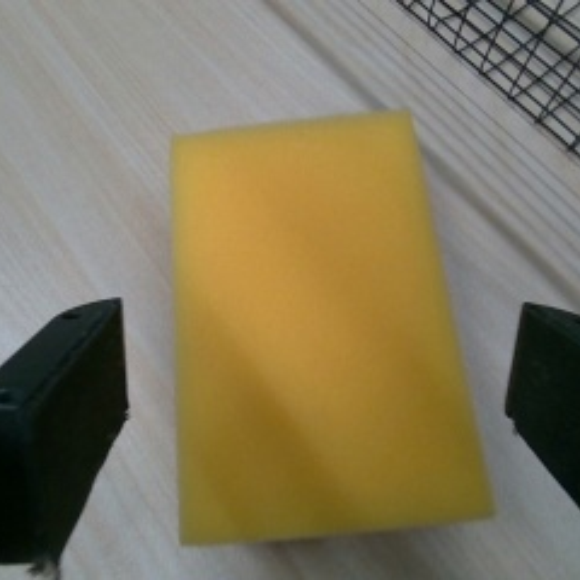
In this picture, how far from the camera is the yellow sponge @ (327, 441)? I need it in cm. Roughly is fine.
12 centimeters
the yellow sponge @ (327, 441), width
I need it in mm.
67 millimeters
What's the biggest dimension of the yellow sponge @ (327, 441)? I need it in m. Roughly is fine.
0.10 meters
